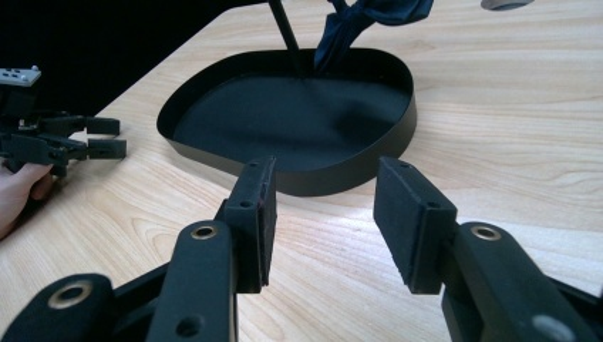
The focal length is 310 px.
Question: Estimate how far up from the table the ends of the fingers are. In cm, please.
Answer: 9.0

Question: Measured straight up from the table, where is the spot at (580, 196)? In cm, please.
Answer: 0.0

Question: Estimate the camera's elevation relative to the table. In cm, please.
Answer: 17.3

